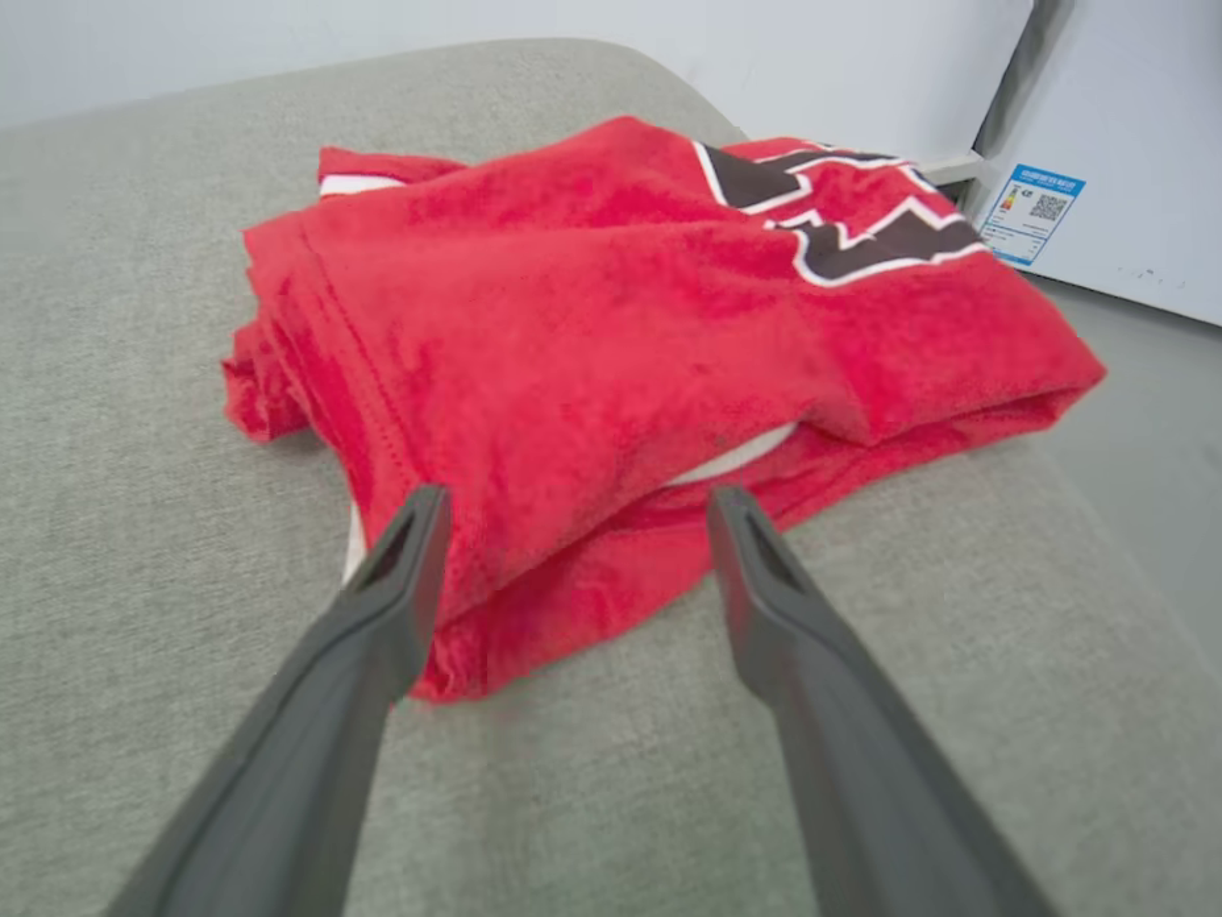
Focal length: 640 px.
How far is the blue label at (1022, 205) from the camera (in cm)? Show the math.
Actual span ≈ 7.6 cm
Edge pixels: (1001, 191), (1056, 228)
Apparent span = √((1056 - 1001)² + (228 - 191)²) = 66 px
Depth = focal length · actual span / apparent span = 640 · 7.6 / 66 = 73.7 cm
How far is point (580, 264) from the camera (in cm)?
16.3
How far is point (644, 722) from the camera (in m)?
0.140
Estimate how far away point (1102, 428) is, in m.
0.633
